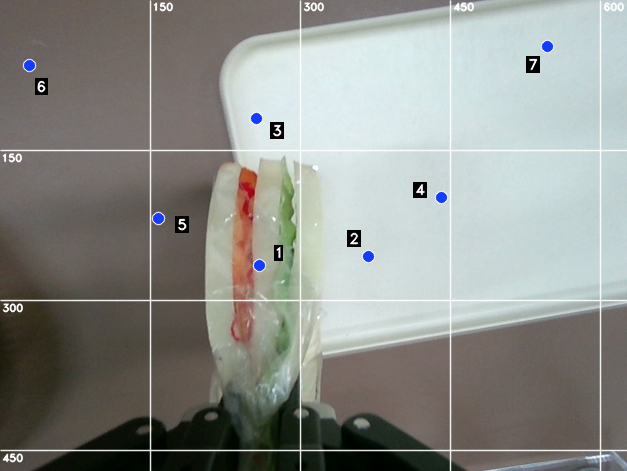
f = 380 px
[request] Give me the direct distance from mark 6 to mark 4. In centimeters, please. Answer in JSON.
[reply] {"value_cm": 33.3}
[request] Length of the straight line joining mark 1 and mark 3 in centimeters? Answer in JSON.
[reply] {"value_cm": 17.5}
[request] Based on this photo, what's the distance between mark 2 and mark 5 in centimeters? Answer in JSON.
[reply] {"value_cm": 18.1}
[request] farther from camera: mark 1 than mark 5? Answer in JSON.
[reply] {"value": false}
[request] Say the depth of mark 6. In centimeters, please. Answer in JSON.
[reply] {"value_cm": 27.9}
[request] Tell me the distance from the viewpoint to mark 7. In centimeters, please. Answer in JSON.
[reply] {"value_cm": 29.4}
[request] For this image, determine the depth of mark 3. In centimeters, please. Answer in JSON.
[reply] {"value_cm": 29.5}
